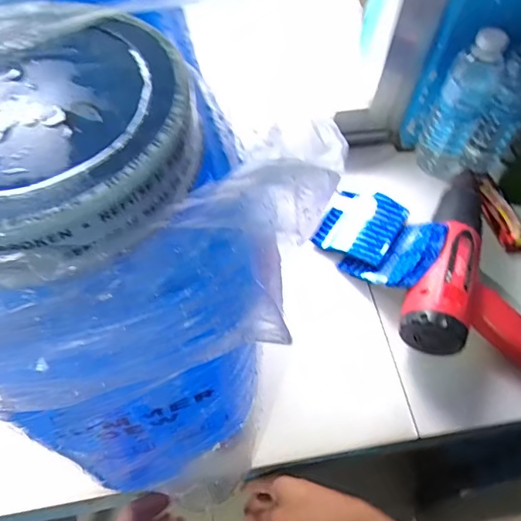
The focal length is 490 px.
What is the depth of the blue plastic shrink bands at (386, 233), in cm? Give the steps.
Edges: (325, 213), (430, 267)
Actual size ≈ 15.0 cm
Size in pixels = √((430 - 325)² + (267 - 213)²) = 118 px
Distance from the camera = focal length × actual size / size in pixels = 490 × 15.0 / 118 = 62.3 cm
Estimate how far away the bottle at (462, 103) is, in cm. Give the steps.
Edges: (494, 27), (431, 174)
Actual size ≈ 21.6 cm
Size in pixels = √((494 - 431)² + (174 - 27)²) = 160 px
Distance from the camera = focal length × actual size / size in pixels = 490 × 21.6 / 160 = 66.2 cm
